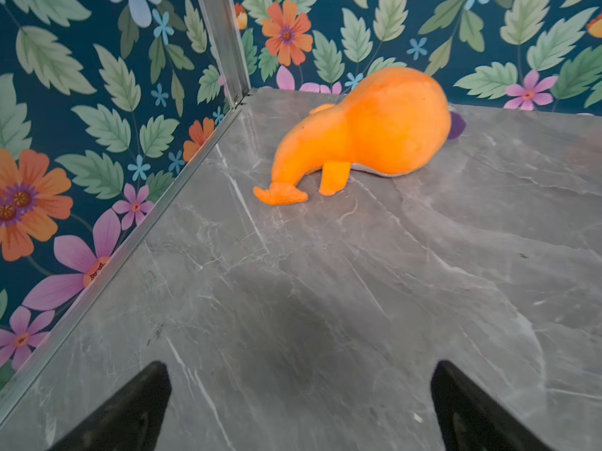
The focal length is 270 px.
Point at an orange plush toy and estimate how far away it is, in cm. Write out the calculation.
Pixel: (371, 132)
Endpoints: (263, 202), (443, 91)
Span in pixels = √((443 - 263)² + (202 - 91)²) = 211 px
Real span ≈ 21.7 cm
Distance from the camera = focal length × real span / span in pixels = 270 × 21.7 / 211 = 27.8 cm
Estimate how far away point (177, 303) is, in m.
0.26
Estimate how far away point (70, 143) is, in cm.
28.8
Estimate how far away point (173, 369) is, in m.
0.22
